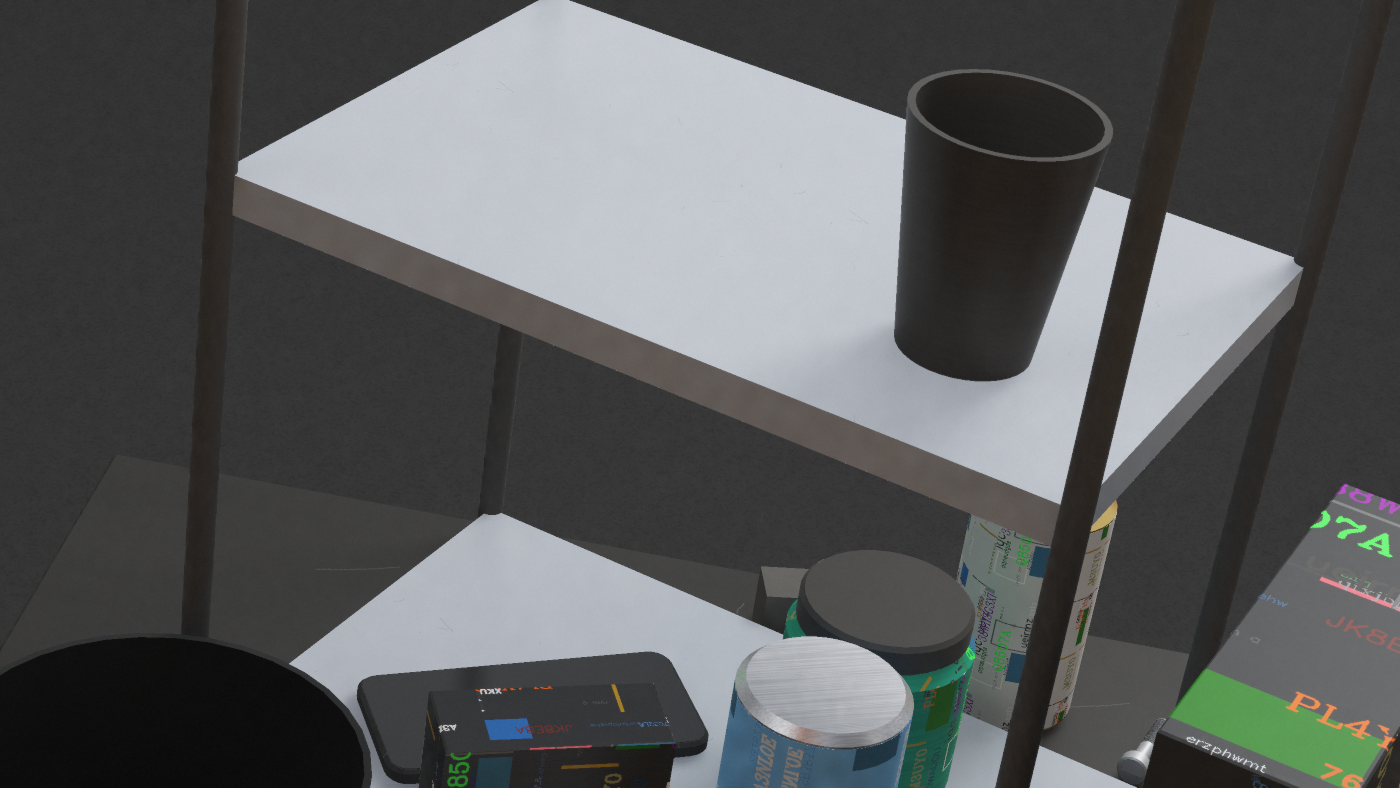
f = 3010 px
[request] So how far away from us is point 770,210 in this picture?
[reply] 1.21 metres
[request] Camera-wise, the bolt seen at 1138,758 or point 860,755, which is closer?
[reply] Point 860,755
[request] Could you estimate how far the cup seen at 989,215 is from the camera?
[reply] 1.07 metres
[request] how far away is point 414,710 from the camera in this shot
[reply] 1.34 metres
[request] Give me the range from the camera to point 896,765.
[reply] 1.22 metres
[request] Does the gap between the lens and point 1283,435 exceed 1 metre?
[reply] Yes
